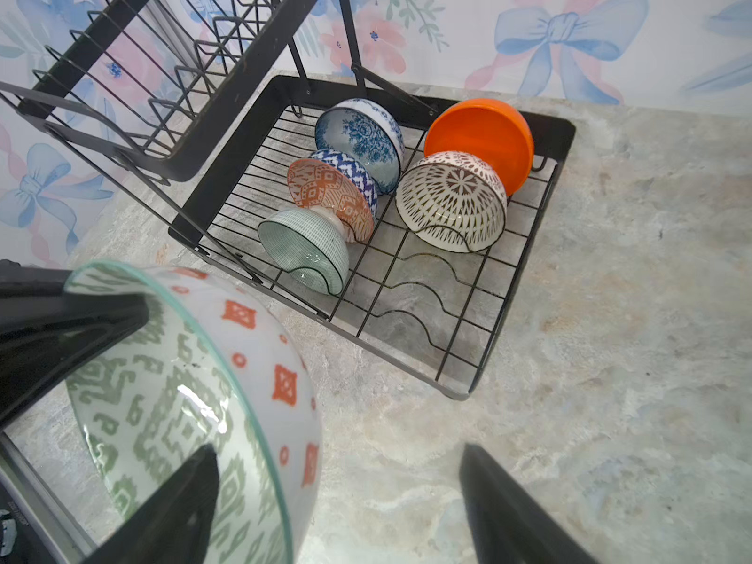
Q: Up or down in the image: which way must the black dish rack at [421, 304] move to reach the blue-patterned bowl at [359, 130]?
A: up
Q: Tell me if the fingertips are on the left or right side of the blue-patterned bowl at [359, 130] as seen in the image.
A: left
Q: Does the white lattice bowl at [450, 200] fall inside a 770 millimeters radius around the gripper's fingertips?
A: yes
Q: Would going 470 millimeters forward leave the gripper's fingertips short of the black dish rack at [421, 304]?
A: no
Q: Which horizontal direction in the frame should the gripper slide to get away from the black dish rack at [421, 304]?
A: left
